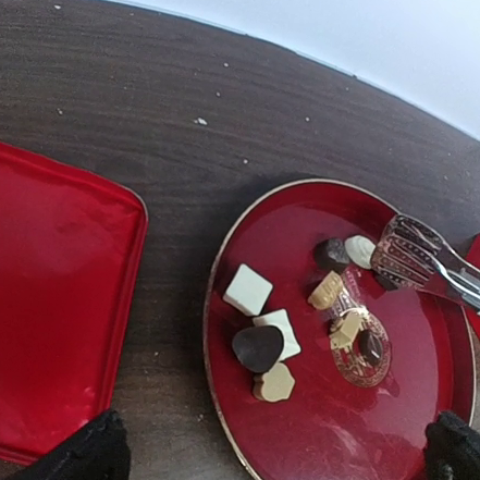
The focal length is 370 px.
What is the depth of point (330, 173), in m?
0.38
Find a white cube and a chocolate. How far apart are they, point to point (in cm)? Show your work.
White cube: pixel (248, 291), depth ≈ 24.7 cm
Chocolate: pixel (258, 345), depth ≈ 23.1 cm
Difference across the image ≈ 3.5 cm
Depth difference = 24.7 - 23.1 = 1.6 cm
Distance = √(difference across the image² + depth difference²) = √(3.5² + 1.6²) = 3.8 cm
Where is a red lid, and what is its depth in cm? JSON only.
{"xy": [31, 242], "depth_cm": 19.8}
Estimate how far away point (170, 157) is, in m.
0.28
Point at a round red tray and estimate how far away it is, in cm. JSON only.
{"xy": [343, 438], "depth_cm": 25.5}
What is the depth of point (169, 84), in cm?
31.6
